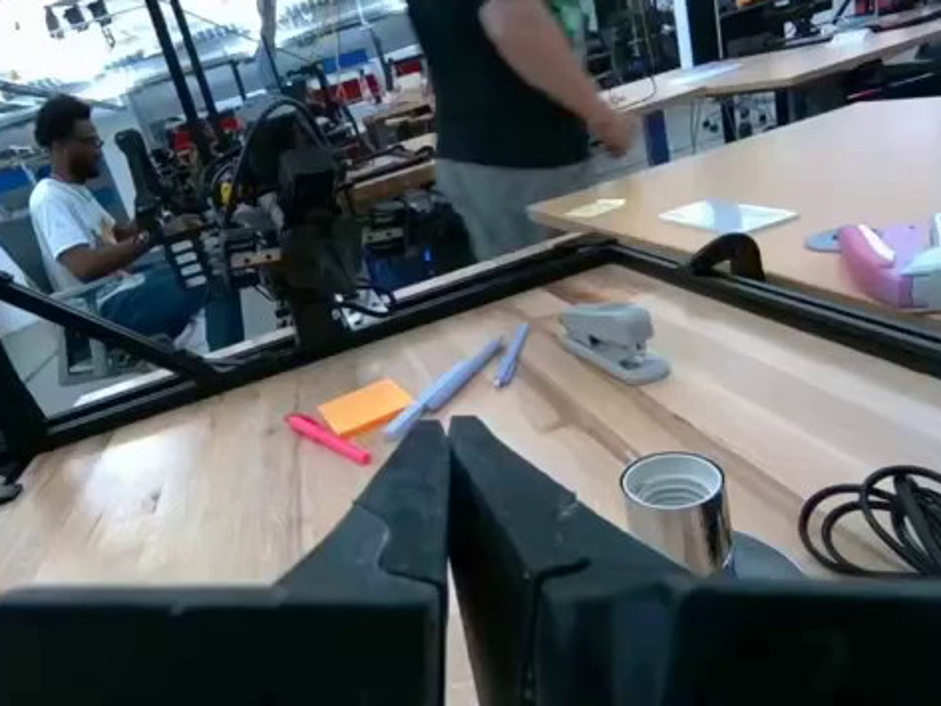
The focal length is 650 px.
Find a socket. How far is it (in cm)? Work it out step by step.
Pixel: (673, 502)
Opposite edges: (629, 522), (727, 507)
Apparent size = sqrt((727 - 629)**2 + (522 - 507)**2) = 99 px
Real size ~ 3.7 cm
Distance from the camera = focal length * real size / apparent size = 650 * 3.7 / 99 = 24.3 cm
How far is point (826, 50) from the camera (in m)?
2.419
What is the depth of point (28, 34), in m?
3.938
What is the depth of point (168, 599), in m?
0.035
